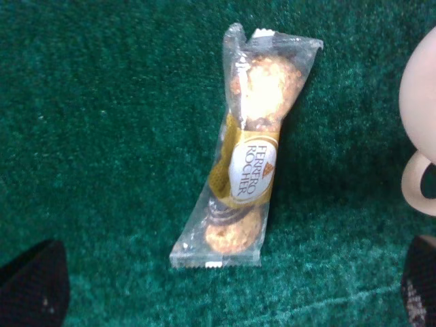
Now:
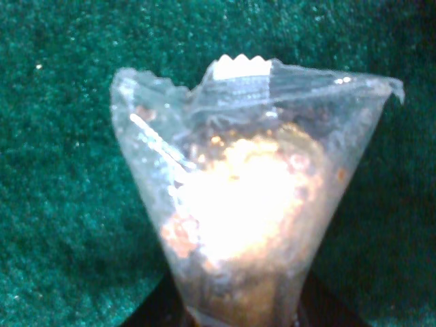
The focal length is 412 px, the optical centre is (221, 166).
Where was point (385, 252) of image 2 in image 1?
[312, 144]
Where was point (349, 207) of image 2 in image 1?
[292, 117]
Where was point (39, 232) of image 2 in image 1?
[139, 123]
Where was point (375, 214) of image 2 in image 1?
[306, 122]
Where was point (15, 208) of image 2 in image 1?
[129, 109]
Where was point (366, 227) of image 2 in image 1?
[301, 129]
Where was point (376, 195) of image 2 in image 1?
[305, 111]
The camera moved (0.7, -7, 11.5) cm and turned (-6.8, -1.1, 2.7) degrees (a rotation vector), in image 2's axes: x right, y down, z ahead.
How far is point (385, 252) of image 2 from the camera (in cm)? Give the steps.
In image 1: (312, 144)
Lens distortion: small
Without the rotation = (312, 144) rotated by (6.8, 1.1, -2.7) degrees = (319, 90)
Shift in y = 90 - 252 = -162 px
Pixels from centre = 90 - 166 = -76 px
Depth = (focal length × move down - pixels from centre × move ahead) / shift = (412 × (-7) - (-76) × 11.5) / (-162) = (-2884 - (-874)) / (-162) = -2010 / (-162) = 12.4 cm
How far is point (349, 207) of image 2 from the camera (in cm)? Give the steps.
In image 1: (292, 117)
Lens distortion: small
Without the rotation = (292, 117) rotated by (6.8, 1.1, -2.7) degrees = (298, 63)
Shift in y = 63 - 207 = -144 px
Pixels from centre = 63 - 166 = -103 px
Depth = (focal length × move down - pixels from centre × move ahead) / shift = (412 × (-7) - (-103) × 11.5) / (-144) = (-2884 - (-1184.5)) / (-144) = -1699.5 / (-144) = 11.8 cm
